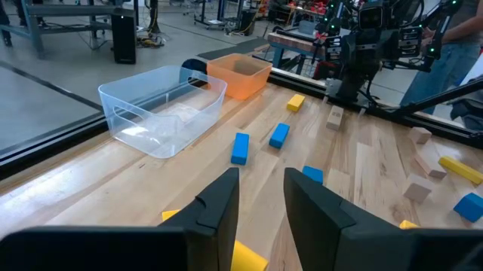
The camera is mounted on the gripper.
Input: To drag the blue cube near (x=469, y=207) toward the middle of the image, which side of it do you hold, right or left? Format: JSON
Output: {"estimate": "left"}
Input: Should someone behind the camera, looking the same way, grab the plain wood cube near (x=418, y=189) with their right or left hand if they want to reach across their body? Format: JSON
Output: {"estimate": "left"}
Input: To push the plain wood cube near (x=418, y=189) off the farther of the photo's left and right edges, which side of it do I poke, left or right? Format: JSON
Output: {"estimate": "right"}
Input: Should a rope on the blue cube near (x=469, y=207) be pulled leftwards to centre it in the frame? Format: JSON
Output: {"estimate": "yes"}
